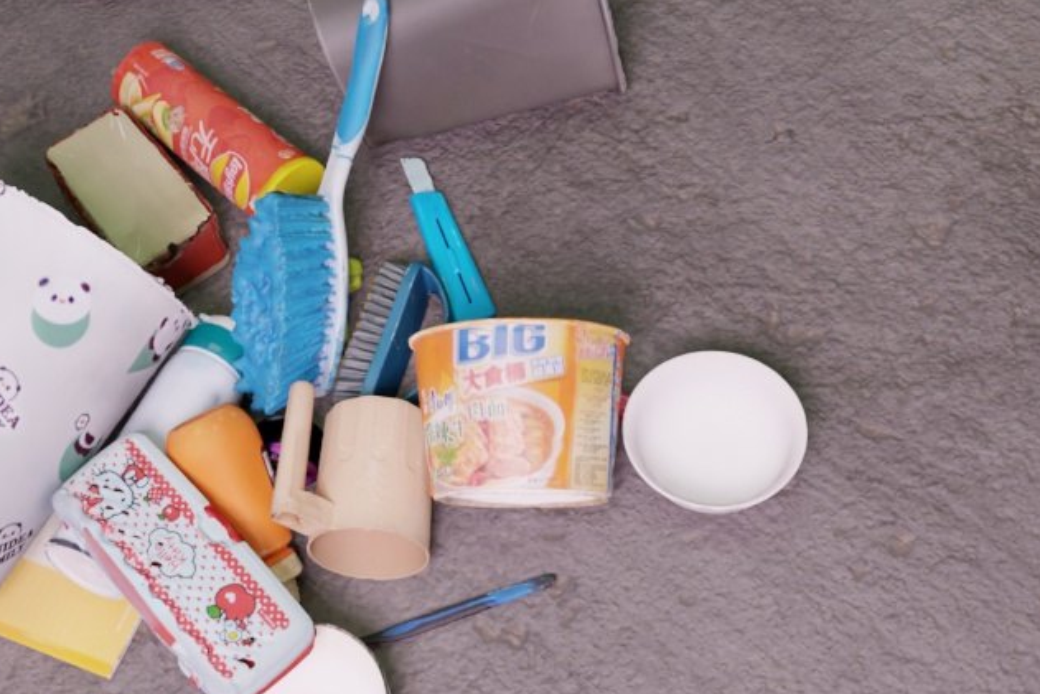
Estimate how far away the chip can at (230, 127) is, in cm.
126.8
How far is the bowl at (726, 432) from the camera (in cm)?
102.5
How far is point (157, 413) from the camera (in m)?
1.069
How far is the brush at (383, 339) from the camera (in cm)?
112.6
